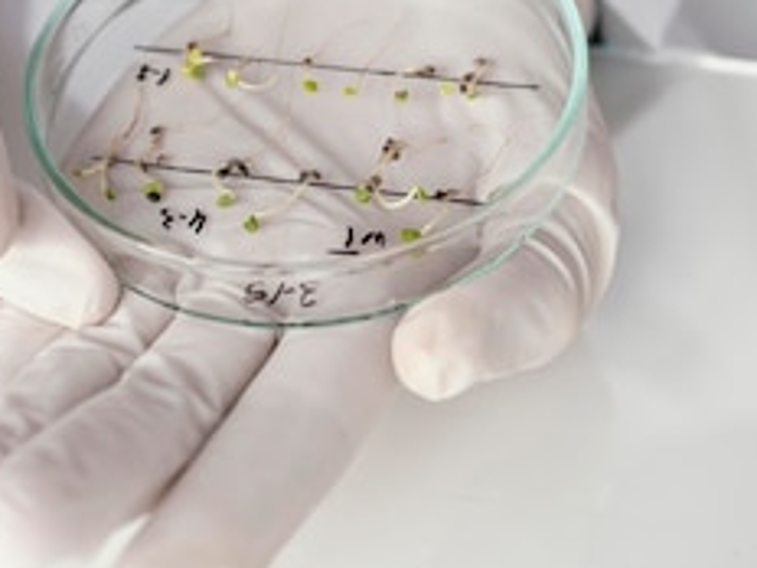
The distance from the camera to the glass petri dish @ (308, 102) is 56.8 centimeters.
